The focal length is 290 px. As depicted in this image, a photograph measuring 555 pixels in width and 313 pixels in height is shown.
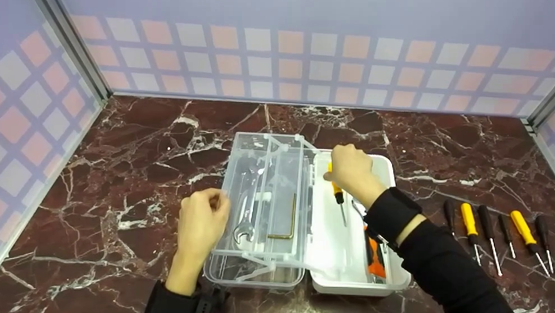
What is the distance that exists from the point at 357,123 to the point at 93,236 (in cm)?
61.9

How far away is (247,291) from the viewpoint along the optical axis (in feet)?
1.604

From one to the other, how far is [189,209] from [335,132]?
443mm

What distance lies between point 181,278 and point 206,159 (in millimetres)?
348

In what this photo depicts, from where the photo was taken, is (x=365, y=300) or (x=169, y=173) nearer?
(x=365, y=300)

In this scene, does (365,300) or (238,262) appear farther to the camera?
(238,262)

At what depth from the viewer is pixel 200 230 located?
395mm

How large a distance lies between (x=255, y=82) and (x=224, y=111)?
0.116 meters

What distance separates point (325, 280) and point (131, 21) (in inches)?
27.69

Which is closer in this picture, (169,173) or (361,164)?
(361,164)

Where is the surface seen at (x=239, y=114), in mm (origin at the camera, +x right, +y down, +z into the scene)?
(-96, -106, 782)

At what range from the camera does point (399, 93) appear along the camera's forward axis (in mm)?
784

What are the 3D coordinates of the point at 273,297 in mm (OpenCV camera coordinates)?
(-8, 236, 482)

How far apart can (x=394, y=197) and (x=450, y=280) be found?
11.9 cm

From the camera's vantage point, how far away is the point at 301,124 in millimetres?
758

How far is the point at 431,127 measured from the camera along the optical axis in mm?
745

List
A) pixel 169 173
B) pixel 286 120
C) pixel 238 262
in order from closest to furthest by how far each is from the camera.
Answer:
pixel 238 262
pixel 169 173
pixel 286 120

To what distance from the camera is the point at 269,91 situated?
827 mm

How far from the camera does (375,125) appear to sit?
2.462ft

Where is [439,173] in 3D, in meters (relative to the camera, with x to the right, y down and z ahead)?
(0.374, 0.037, 0.647)

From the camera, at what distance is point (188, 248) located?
38.6 centimetres

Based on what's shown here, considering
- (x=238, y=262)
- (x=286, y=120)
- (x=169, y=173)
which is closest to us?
(x=238, y=262)

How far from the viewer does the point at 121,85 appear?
2.821ft
